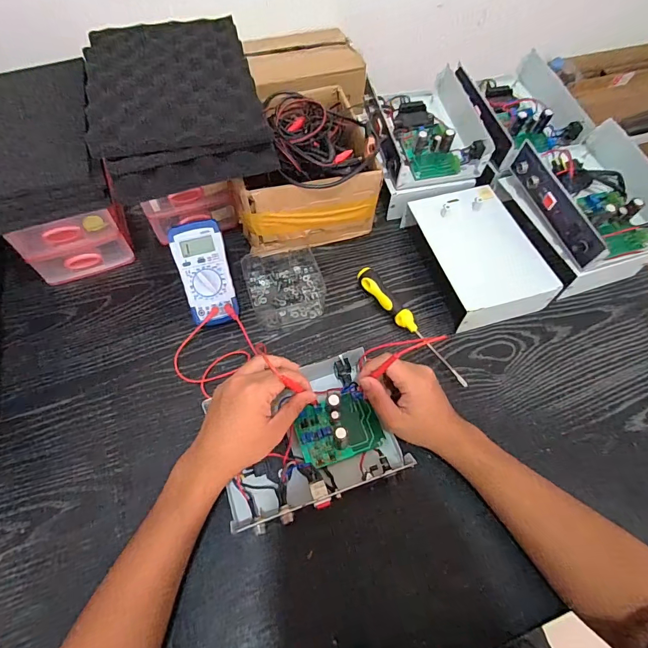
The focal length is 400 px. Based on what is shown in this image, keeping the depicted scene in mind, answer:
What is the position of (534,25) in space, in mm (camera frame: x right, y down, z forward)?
(626, -891, 1177)

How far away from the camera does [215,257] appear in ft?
1.754

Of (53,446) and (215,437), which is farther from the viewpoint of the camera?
(53,446)

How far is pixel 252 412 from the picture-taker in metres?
0.399

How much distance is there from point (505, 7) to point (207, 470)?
4.669 feet

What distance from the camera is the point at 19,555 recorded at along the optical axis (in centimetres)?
43.3

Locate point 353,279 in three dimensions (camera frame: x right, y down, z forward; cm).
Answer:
(4.3, -7.0, 61.7)

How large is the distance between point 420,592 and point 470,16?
1.454 m

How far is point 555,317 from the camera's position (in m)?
0.594

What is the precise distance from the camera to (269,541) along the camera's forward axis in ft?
1.479

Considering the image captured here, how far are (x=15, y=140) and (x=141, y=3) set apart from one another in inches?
41.53

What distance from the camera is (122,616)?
34.2 centimetres

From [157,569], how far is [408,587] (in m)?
0.252

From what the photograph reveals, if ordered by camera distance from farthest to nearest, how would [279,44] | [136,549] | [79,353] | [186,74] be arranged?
[279,44] → [79,353] → [186,74] → [136,549]

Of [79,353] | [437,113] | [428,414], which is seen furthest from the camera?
[437,113]

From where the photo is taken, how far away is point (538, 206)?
589 millimetres

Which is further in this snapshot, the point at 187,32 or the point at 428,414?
the point at 187,32

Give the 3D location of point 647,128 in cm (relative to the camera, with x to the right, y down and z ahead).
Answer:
(117.6, -71.6, 146.5)

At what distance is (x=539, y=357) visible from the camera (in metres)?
0.569

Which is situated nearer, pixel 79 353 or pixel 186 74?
pixel 186 74

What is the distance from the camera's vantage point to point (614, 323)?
59.5 centimetres

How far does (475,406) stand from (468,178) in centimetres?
35.7

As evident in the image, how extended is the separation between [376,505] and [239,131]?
46.7 cm
